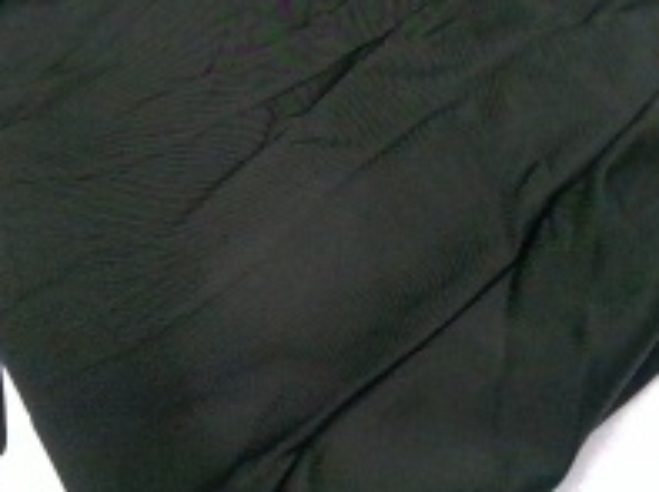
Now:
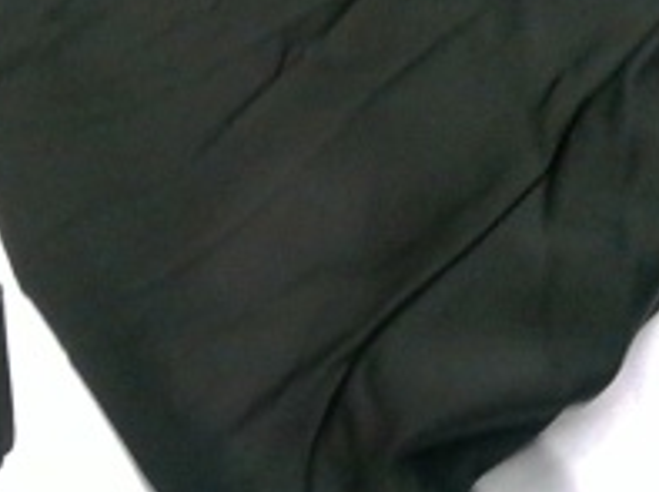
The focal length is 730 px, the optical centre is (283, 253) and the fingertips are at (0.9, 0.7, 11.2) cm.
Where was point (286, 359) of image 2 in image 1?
[236, 445]
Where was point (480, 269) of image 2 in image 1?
[438, 360]
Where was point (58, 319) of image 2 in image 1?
[26, 380]
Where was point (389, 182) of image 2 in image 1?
[357, 265]
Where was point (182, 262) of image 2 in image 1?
[149, 334]
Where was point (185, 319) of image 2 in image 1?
[144, 394]
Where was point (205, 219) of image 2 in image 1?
[176, 291]
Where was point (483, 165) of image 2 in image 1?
[451, 254]
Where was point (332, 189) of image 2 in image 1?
[301, 269]
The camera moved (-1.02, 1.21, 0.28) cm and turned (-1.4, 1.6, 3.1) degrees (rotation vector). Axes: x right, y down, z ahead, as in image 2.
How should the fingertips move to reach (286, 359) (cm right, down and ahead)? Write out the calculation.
In image 1: (236, 445)
Lens distortion: small
With the camera's turn undone = (236, 445) rotated by (1.4, -1.6, -3.1) degrees = (226, 429)
Shift in y = 429 − 359 = 70 px
Pixels from centre = 429 − 253 = 176 px
Depth = (focal length × move down − pixels from centre × move ahead) ÷ shift = (730 × 1.21 − 176 × 0.28) ÷ 70 = (883.3 − 49.28) ÷ 70 = 834.02 ÷ 70 = 11.9 cm
Right of the camera = (x − centre x) × depth ÷ focal length = (286 − 283) × 11.9 ÷ 730 = 0.0 cm
Down from the camera = (y − centre y) × depth ÷ focal length = (359 − 253) × 11.9 ÷ 730 = 1.7 cm
From the fingertips = (right, down, depth) − fingertips = (0.0, 1.7, 11.9) − (0.9, 0.7, 11.2) = (-0.9, 1.0, 0.7) cm
Between the fingers? maybe
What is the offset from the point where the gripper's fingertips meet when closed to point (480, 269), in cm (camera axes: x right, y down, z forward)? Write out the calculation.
In image 1: (438, 360)
Lens distortion: small
With the camera's turn undone = (438, 360) rotated by (1.4, -1.6, -3.1) degrees = (421, 333)
Shift in y = 333 − 269 = 64 px
Pixels from centre = 333 − 253 = 80 px
Depth = (focal length × move down − pixels from centre × move ahead) ÷ shift = (730 × 1.21 − 80 × 0.28) ÷ 64 = (883.3 − 22.4) ÷ 64 = 860.9 ÷ 64 = 13.5 cm
Right of the camera = (x − centre x) × depth ÷ focal length = (480 − 283) × 13.5 ÷ 730 = 3.6 cm
Down from the camera = (y − centre y) × depth ÷ focal length = (269 − 253) × 13.5 ÷ 730 = 0.3 cm
From the fingertips = (right, down, depth) − fingertips = (3.6, 0.3, 13.5) − (0.9, 0.7, 11.2) = (2.7, -0.4, 2.3) cm
Between the fingers? no
